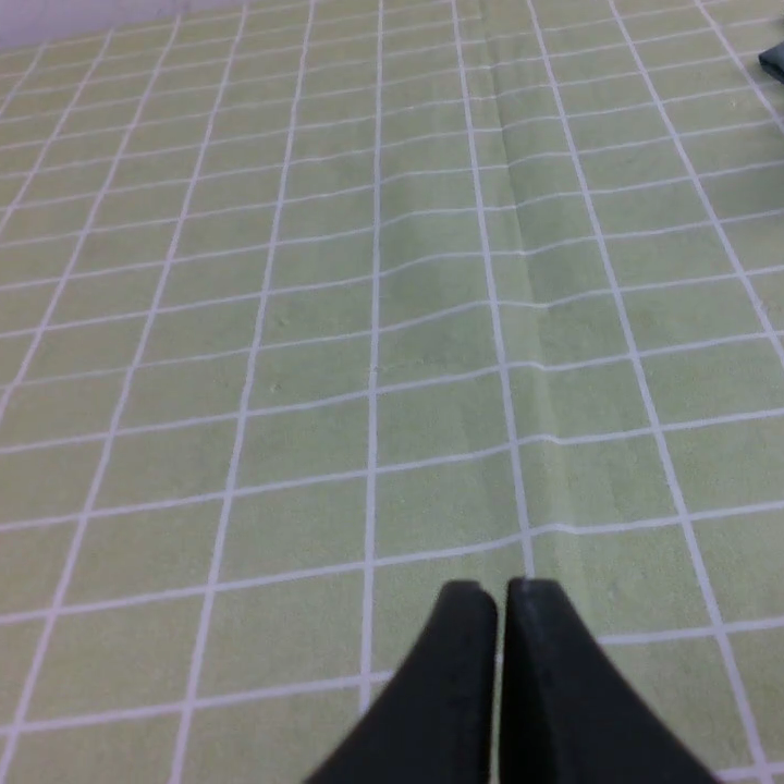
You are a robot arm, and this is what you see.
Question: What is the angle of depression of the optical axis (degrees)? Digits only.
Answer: 39

